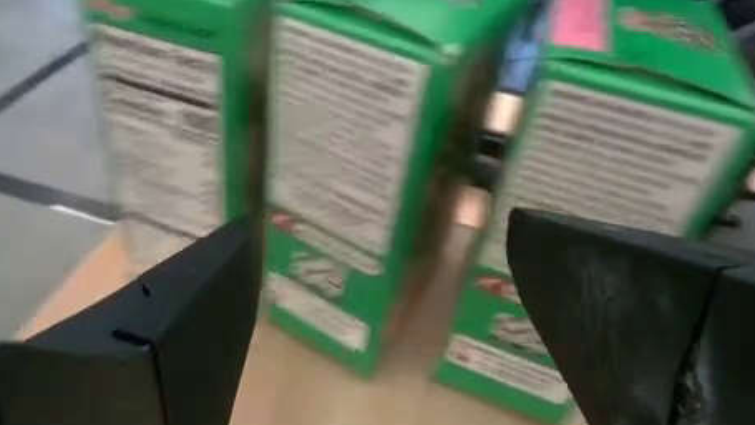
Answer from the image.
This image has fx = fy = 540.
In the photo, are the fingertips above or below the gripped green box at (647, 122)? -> In the photo, the fingertips are below the gripped green box at (647, 122).
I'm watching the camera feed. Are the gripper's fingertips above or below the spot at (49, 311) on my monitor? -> In the image, the gripper's fingertips are above the spot at (49, 311).
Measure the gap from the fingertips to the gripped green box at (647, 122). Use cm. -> 5.8 centimeters away.
